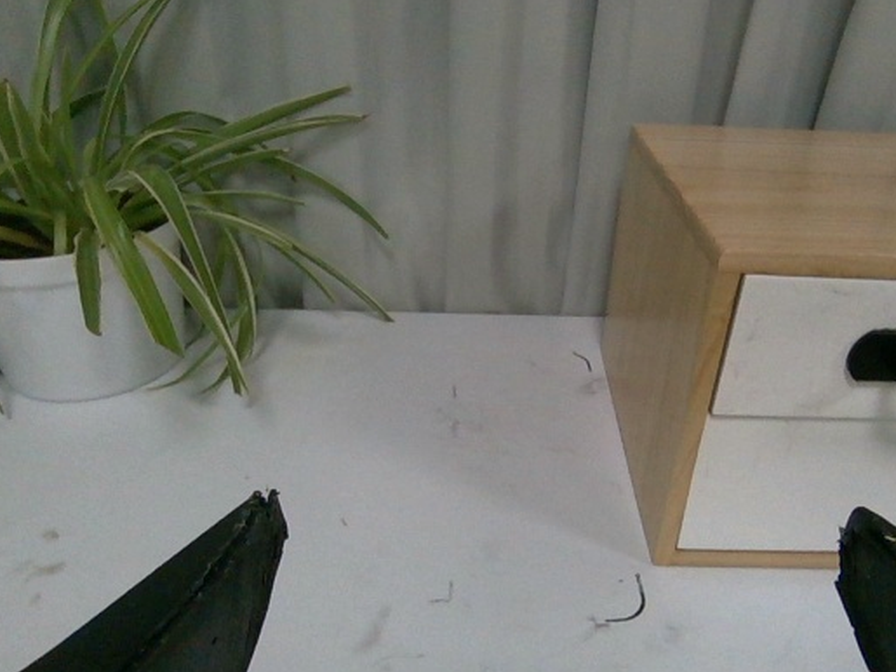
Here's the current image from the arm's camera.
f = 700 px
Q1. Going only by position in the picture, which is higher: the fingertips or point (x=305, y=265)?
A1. Point (x=305, y=265) is higher in the picture.

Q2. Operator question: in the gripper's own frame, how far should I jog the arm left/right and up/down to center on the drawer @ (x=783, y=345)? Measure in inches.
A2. Move the gripper 5.3 inches right and 3.8 inches down.

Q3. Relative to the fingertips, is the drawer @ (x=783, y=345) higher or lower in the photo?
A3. The drawer @ (x=783, y=345) is higher in the photo.

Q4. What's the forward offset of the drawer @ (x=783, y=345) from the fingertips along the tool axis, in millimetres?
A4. Roughly 217 millimetres.

